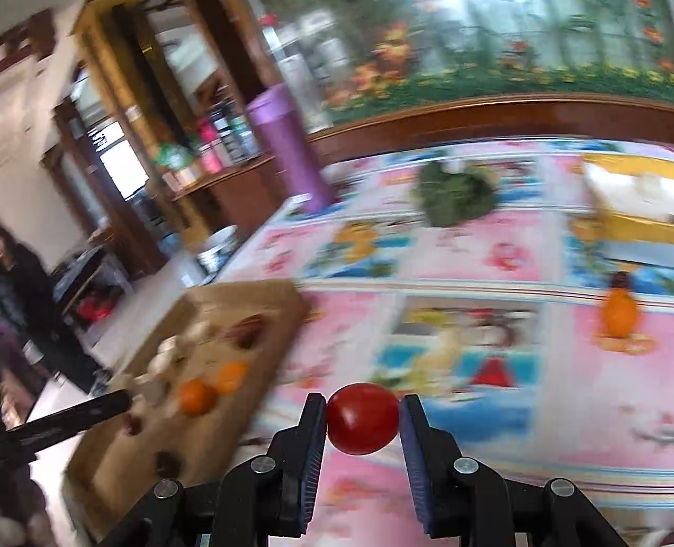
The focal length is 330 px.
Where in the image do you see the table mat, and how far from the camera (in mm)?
(629, 429), 114 mm

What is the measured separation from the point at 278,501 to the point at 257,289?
0.946ft

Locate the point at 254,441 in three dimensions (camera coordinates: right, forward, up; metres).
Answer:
(-0.066, 0.221, -0.127)

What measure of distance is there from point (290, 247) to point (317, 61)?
46.18 inches

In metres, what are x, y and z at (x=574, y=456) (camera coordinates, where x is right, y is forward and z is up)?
(0.132, 0.122, -0.097)

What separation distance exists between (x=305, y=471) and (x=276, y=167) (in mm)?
1566

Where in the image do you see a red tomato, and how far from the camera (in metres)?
(363, 419), 0.109 metres

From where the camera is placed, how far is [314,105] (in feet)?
4.52

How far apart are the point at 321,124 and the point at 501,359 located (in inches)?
57.10

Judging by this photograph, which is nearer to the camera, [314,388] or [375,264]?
[314,388]

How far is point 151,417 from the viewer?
0.28 m

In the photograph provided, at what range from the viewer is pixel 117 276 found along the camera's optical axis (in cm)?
322.7

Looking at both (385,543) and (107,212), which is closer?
(385,543)

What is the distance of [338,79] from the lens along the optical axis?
4.024 ft

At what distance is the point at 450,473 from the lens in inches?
2.54

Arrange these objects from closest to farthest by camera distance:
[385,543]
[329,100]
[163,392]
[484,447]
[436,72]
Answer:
1. [385,543]
2. [484,447]
3. [163,392]
4. [436,72]
5. [329,100]

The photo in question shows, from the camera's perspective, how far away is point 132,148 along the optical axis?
1.90m

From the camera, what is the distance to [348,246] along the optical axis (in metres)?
0.40

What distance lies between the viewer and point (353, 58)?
1.13 metres
